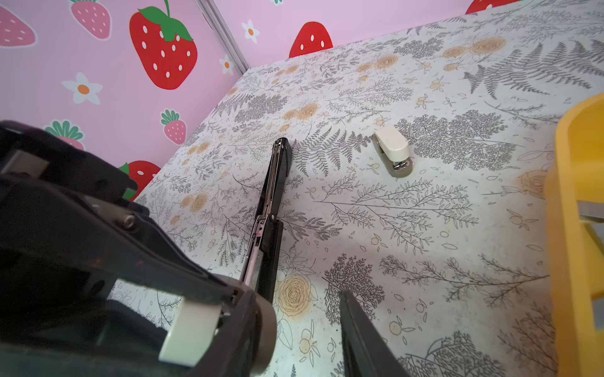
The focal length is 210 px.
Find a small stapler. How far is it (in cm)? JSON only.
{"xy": [391, 143], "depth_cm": 23.6}
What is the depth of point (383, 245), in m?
0.22
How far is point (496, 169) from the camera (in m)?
0.21
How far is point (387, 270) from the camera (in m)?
0.20
